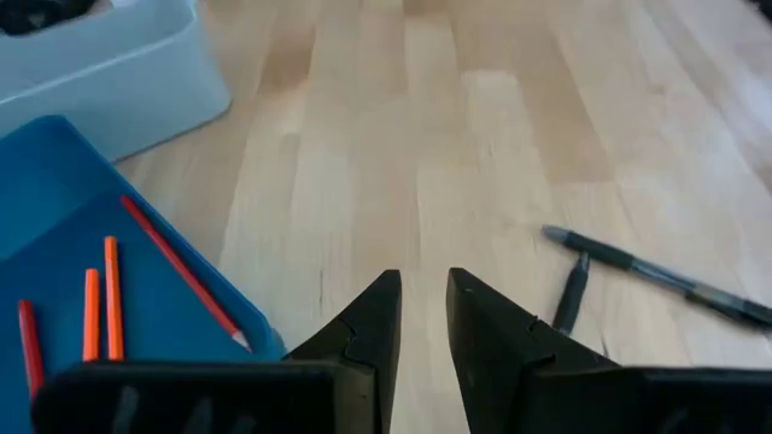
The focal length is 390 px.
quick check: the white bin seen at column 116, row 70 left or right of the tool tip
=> Should be left.
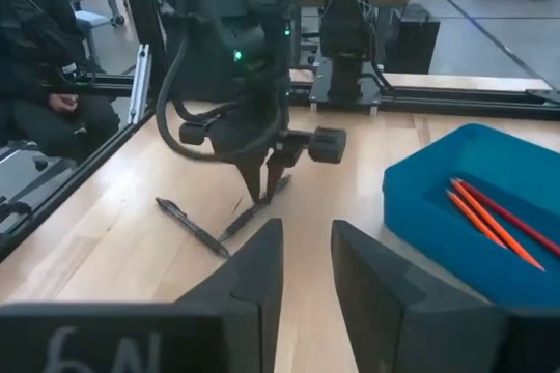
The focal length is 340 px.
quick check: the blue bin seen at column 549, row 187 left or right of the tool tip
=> Should be right.
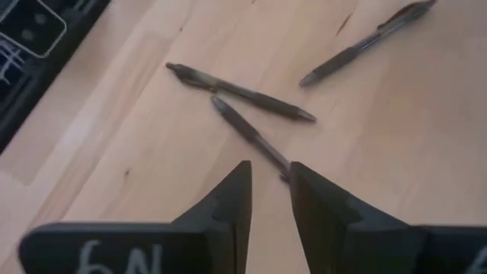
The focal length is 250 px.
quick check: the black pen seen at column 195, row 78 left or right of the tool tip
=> Should be left.
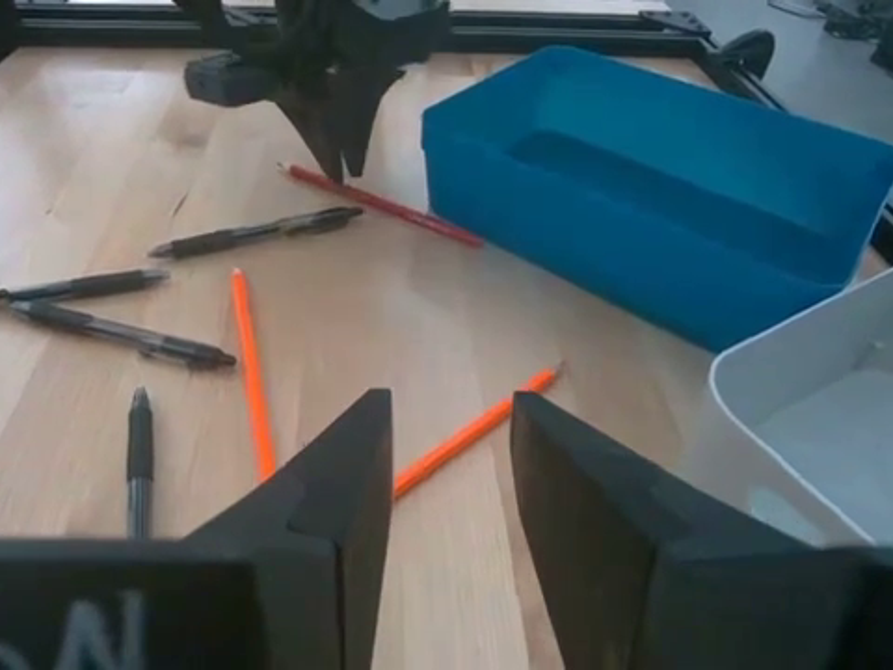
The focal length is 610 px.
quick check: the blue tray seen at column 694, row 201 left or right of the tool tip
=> Should be right.
